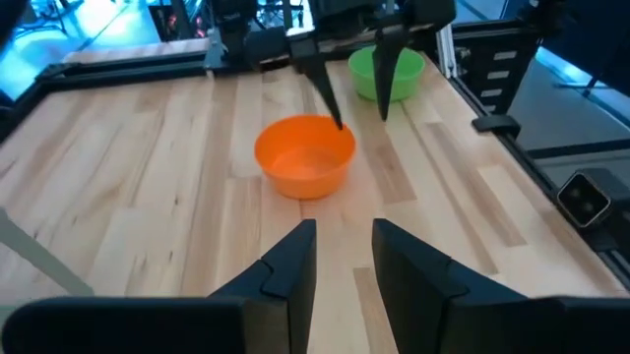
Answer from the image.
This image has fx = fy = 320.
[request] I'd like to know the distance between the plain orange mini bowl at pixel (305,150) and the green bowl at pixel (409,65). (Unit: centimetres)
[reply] 25.0 cm
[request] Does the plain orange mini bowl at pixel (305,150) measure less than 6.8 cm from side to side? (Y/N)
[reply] N
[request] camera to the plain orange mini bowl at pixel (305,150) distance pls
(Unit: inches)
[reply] 16.9 in
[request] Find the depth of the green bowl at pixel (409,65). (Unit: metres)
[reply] 0.529 m
